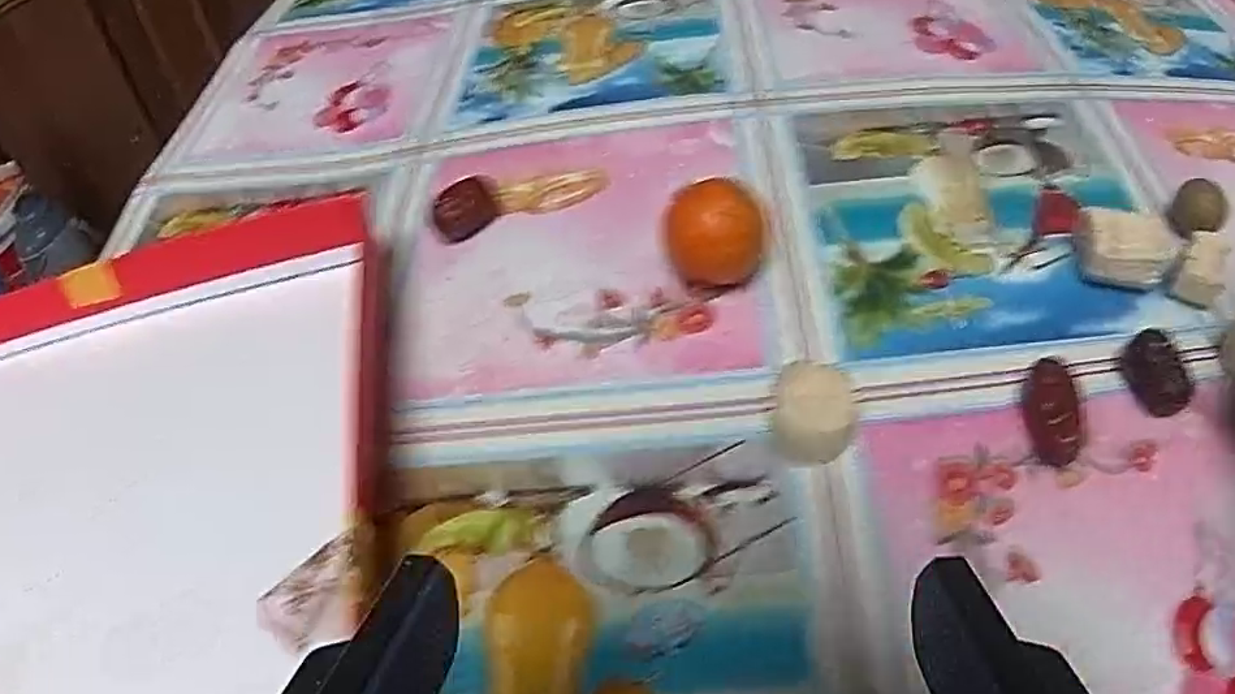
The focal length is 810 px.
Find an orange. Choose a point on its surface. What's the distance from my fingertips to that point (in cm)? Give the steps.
Where the fingertips would meet: at (684, 565), depth ~ 13.1 cm
Orange: at (713, 229), depth ~ 23.9 cm
Forward = object depth - fingertip depth = 23.9 - 13.1 = 10.8 cm
Right of the fingertips ~ 0.9 cm
Down from the fingertips ~ -7.3 cm
Straight-line distance = sqrt(forward**2 + right**2 + down**2) = sqrt(10.8**2 + 0.9**2 + (-7.3)**2) = 13.1 cm
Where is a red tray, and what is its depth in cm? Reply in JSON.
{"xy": [361, 309], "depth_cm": 22.4}
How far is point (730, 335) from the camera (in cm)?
24.6
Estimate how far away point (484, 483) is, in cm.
21.9
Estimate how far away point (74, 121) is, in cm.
118.4
